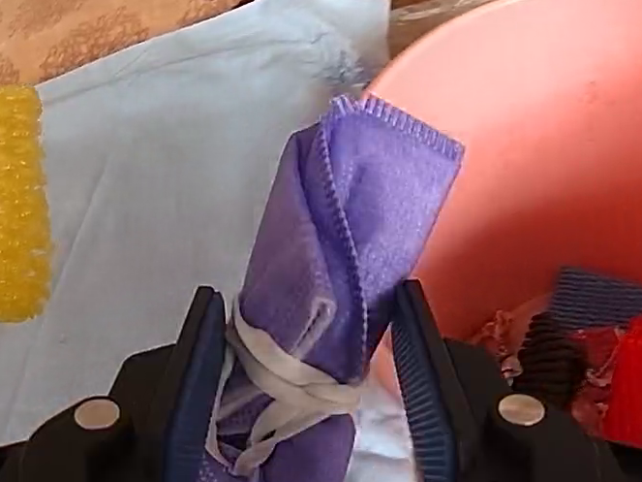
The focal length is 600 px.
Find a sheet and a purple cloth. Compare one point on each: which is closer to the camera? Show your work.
Sheet: at (162, 139), depth ~ 32.4 cm
Purple cloth: at (361, 182), depth ~ 12.2 cm
Compare the depths: 12.2 < 32.4
Closer to the camera: purple cloth
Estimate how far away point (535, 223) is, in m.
0.343
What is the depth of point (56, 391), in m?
0.228
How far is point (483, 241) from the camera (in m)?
0.332
